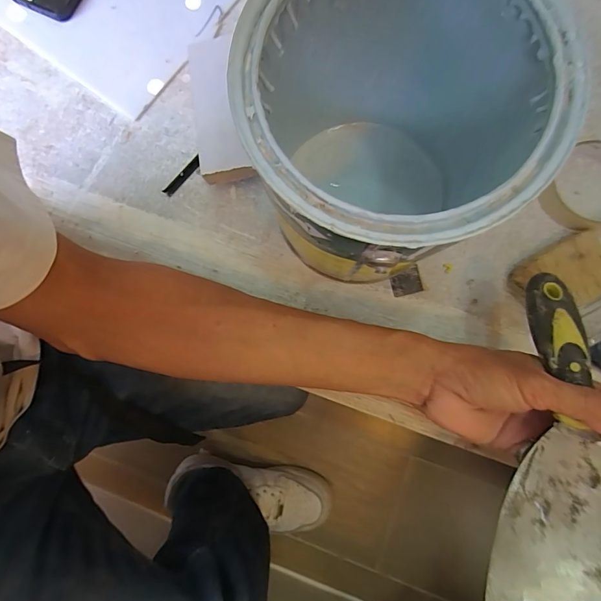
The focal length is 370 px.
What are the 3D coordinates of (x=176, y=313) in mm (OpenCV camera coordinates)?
(-88, 8, 265)

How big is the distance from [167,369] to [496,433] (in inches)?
9.43

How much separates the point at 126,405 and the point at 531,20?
0.484 meters

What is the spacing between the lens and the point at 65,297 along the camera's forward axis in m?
0.247

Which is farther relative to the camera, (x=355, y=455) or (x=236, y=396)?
(x=355, y=455)

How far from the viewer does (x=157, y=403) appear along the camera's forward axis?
454 millimetres

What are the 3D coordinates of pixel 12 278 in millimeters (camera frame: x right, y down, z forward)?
(-163, -13, 211)

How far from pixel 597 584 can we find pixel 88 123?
0.552 metres

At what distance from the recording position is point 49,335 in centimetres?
26.2

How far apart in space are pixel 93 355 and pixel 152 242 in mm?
139

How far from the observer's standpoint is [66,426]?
0.400 m

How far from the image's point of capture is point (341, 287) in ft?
1.188

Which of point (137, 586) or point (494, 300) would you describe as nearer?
point (137, 586)

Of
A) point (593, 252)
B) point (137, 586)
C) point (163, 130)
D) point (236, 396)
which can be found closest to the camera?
point (137, 586)

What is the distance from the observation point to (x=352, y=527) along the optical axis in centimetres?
68.9

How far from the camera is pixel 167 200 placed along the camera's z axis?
37.8 centimetres

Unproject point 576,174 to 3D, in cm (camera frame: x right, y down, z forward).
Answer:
(27.7, -12.7, 36.0)

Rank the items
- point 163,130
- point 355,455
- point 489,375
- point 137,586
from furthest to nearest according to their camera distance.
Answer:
point 355,455 > point 163,130 > point 137,586 > point 489,375

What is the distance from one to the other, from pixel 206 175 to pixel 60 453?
32.0 cm

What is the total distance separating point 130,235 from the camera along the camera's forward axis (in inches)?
14.87

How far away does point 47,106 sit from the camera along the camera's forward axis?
1.290 feet

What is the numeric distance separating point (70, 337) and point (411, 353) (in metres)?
0.239

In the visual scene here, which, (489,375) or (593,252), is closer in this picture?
(489,375)
